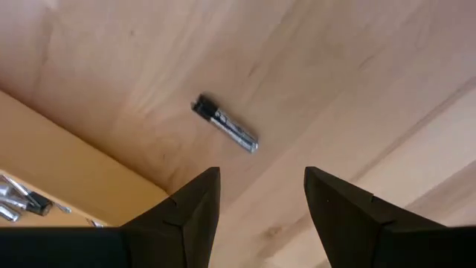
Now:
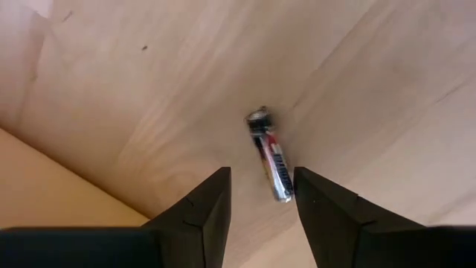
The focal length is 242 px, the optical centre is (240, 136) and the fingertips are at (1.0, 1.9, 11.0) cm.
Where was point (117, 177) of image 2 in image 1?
[114, 141]
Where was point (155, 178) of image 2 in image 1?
[145, 140]
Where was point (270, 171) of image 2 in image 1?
[233, 136]
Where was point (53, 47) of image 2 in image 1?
[60, 34]
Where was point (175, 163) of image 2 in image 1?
[160, 127]
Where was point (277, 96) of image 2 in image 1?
[237, 67]
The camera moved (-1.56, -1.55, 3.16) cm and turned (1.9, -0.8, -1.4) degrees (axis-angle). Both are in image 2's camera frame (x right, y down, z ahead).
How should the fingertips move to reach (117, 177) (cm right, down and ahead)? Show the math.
Match in image 1: (114, 141)
Lens distortion: small
With the camera's turn undone = (114, 141) rotated by (-1.9, 0.8, 1.4) degrees = (118, 146)
Disparity in y = 146 − 177 = -31 px
Pixels from centre = 146 − 136 = 10 px
Depth = (focal length × move down − pixels from centre × move ahead) / disparity = (242 × (-1.55) − 10 × 3.16) / (-31) = (-375.1 − 31.6) / (-31) = -406.7 / (-31) = 13.1 cm
Right of the camera = (x − centre x) × depth / focal length = (117 − 240) × 13.1 / 242 = -6.7 cm
Down from the camera = (y − centre y) × depth / focal length = (177 − 136) × 13.1 / 242 = 2.2 cm
From the fingertips = (right, down, depth) − fingertips = (-6.7, 2.2, 13.1) − (1.0, 1.9, 11.0) = (-7.7, 0.3, 2.1) cm
If I closed now, would that point be between the fingertips? no
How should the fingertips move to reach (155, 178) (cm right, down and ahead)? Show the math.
Match in image 1: (145, 140)
Lens distortion: small
With the camera's turn undone = (145, 140) rotated by (-1.9, 0.8, 1.4) degrees = (149, 146)
Disparity in y = 146 − 178 = -32 px
Pixels from centre = 146 − 136 = 10 px
Depth = (focal length × move down − pixels from centre × move ahead) / disparity = (242 × (-1.55) − 10 × 3.16) / (-32) = (-375.1 − 31.6) / (-32) = -406.7 / (-32) = 12.7 cm
Right of the camera = (x − centre x) × depth / focal length = (155 − 240) × 12.7 / 242 = -4.5 cm
Down from the camera = (y − centre y) × depth / focal length = (178 − 136) × 12.7 / 242 = 2.2 cm
From the fingertips = (right, down, depth) − fingertips = (-4.5, 2.2, 12.7) − (1.0, 1.9, 11.0) = (-5.5, 0.3, 1.7) cm
If I closed now, would that point be between the fingertips? no
